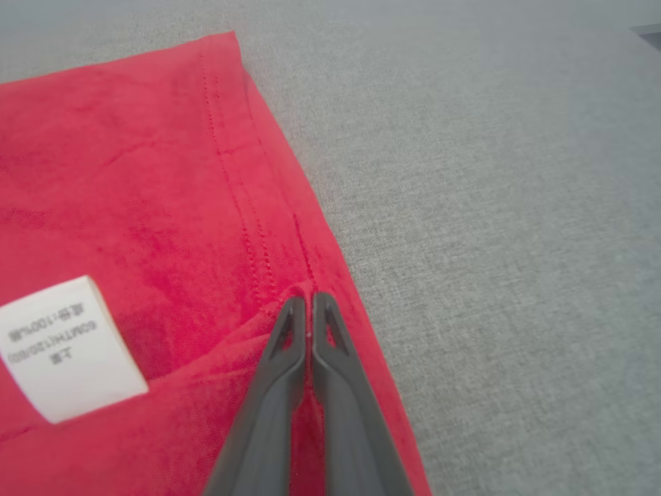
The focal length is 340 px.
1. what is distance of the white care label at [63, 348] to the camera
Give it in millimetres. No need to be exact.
Somewhere near 71 millimeters.
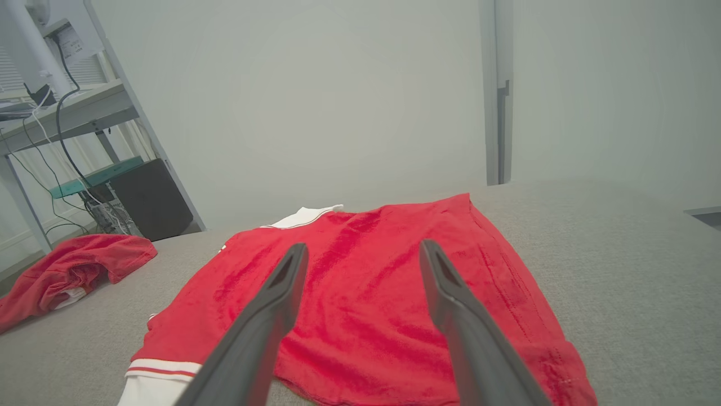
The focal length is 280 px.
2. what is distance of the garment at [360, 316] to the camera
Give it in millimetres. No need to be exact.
Somewhere near 254 millimeters.
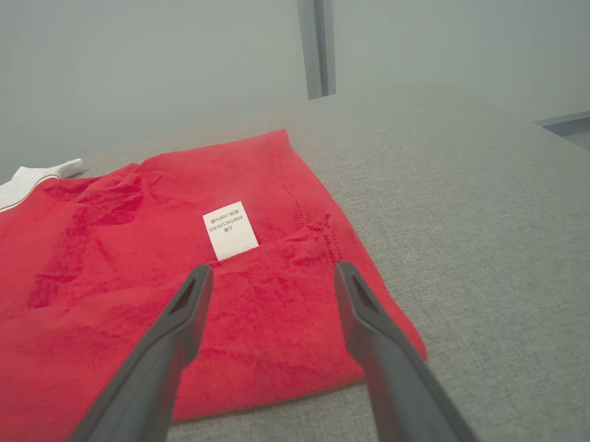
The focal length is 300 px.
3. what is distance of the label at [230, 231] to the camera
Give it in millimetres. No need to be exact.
Somewhere near 172 millimeters.
